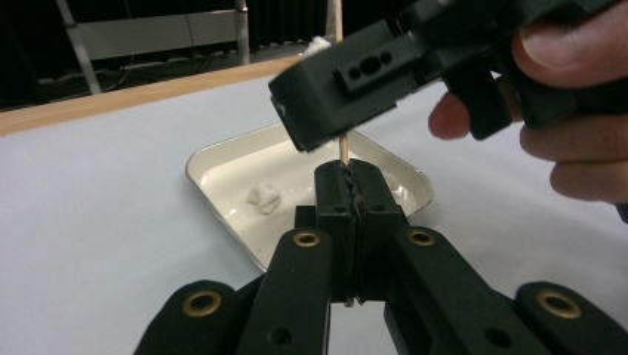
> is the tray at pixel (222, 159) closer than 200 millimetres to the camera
No
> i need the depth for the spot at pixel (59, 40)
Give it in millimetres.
1414 millimetres from the camera.
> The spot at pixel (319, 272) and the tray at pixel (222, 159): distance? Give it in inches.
approx 9.0 inches
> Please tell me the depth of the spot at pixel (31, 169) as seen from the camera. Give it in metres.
It's 0.258 metres away.
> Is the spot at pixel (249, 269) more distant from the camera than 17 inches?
No
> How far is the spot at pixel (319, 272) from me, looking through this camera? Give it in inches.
Its depth is about 2.4 inches.
